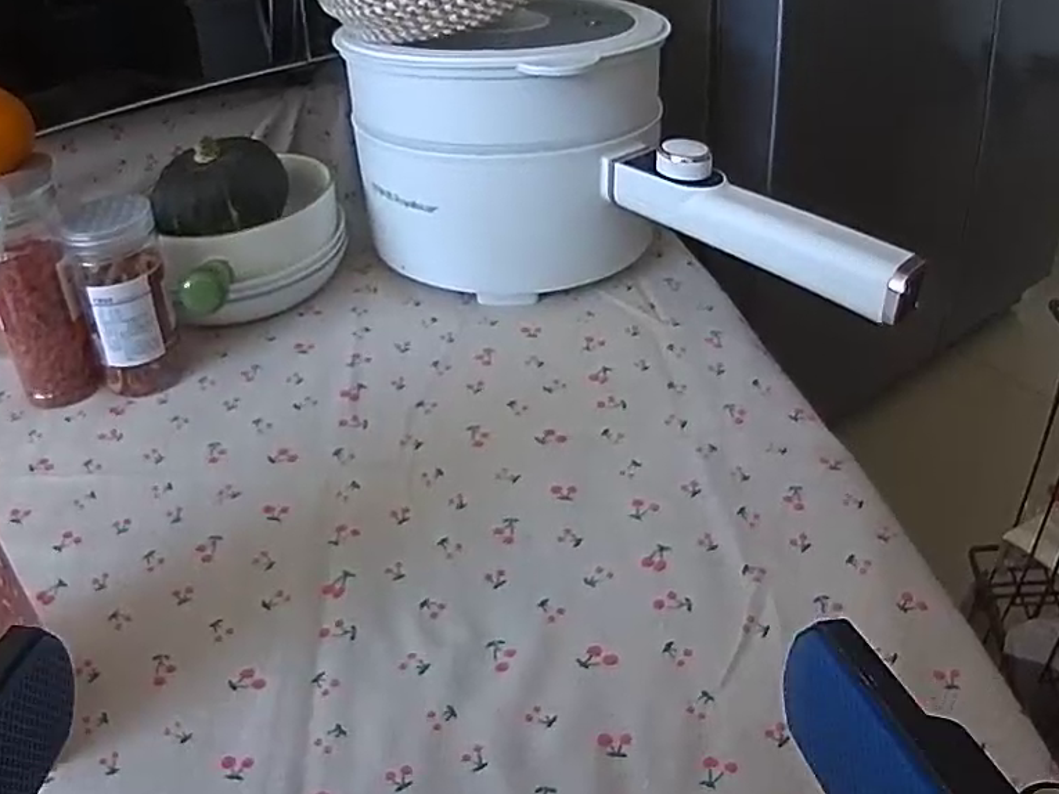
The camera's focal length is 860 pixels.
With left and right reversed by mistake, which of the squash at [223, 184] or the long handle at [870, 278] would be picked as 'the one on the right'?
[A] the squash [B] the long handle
[A]
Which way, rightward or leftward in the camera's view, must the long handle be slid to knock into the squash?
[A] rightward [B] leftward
[B]
